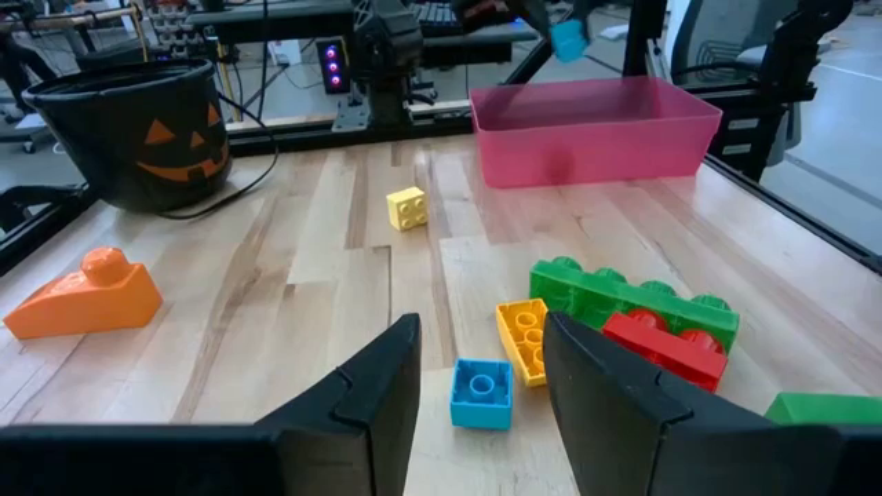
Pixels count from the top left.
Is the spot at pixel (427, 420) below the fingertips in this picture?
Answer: Yes.
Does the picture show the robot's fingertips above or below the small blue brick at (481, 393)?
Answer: Above.
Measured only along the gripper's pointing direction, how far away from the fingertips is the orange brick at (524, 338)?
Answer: 13.8 centimeters.
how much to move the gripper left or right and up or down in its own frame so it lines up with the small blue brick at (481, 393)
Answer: Right 0.9 centimeters, down 9.3 centimeters.
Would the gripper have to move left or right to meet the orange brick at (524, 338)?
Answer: Right.
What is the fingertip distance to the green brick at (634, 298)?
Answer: 19.8 centimeters.
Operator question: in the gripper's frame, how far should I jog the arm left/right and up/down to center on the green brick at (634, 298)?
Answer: Right 10.7 centimeters, down 6.6 centimeters.
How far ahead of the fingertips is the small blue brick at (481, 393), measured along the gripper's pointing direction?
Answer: 9.7 centimeters.
